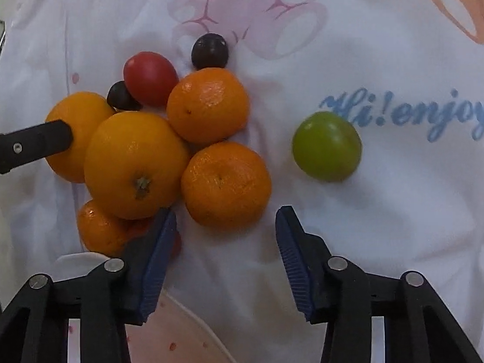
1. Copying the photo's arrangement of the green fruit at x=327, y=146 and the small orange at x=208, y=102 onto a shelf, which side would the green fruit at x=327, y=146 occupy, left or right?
right
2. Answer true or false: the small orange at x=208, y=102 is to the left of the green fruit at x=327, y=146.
true
